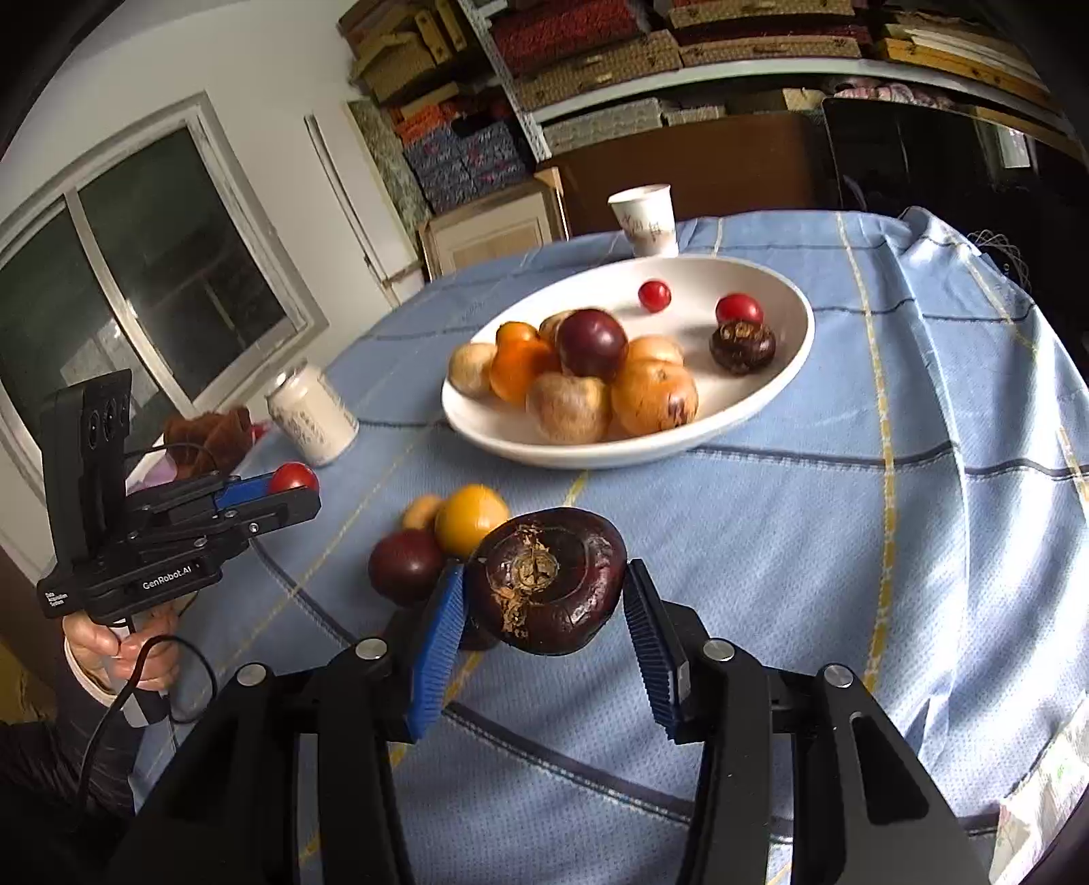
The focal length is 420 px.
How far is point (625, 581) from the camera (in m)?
0.114
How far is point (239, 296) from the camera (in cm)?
109.8
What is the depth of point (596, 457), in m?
0.184
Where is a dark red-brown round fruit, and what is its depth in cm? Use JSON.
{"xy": [406, 564], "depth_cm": 18.2}
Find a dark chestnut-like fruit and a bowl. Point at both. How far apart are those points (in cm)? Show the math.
Dark chestnut-like fruit: at (542, 578), depth ~ 11.0 cm
Bowl: at (689, 278), depth ~ 31.7 cm
Gap in the image plane ~ 22.5 cm
Depth gap = 31.7 - 11.0 = 20.7 cm
Straight-line distance = sqrt(gap in the image plane**2 + depth gap**2) = sqrt(22.5**2 + 20.7**2) = 30.6 cm
